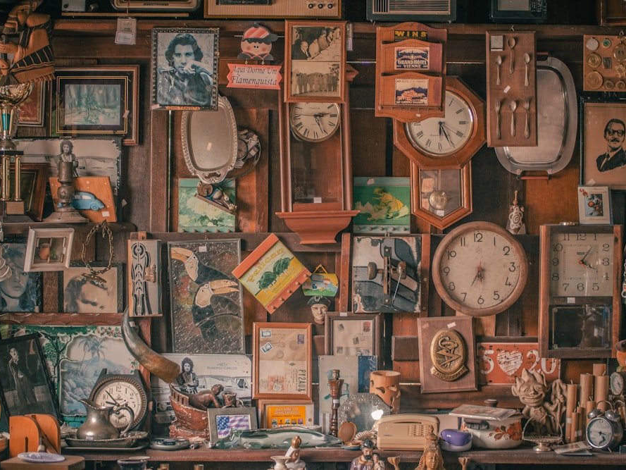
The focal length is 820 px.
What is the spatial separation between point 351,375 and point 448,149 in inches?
54.8

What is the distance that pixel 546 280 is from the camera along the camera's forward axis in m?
4.65

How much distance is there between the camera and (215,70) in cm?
446

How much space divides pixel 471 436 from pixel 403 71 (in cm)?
197

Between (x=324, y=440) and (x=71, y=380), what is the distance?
4.94ft

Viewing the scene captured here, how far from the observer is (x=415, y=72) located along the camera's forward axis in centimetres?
429

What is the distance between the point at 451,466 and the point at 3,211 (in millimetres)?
2851

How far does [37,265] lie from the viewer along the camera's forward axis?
4507mm

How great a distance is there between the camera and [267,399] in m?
4.67

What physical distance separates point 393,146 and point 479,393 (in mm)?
1509

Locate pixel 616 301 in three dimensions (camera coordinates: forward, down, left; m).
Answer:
(4.69, 0.38, -1.75)

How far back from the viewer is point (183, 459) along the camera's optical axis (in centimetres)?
434

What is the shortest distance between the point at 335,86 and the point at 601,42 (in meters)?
1.52

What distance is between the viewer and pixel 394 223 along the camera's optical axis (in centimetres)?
467

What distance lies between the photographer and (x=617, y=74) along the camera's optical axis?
4558 millimetres

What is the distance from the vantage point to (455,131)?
182 inches

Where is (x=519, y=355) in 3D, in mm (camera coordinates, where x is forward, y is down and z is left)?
(4695, 693, -1187)

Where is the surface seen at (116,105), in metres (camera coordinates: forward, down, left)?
(4.66, -0.74, 1.12)
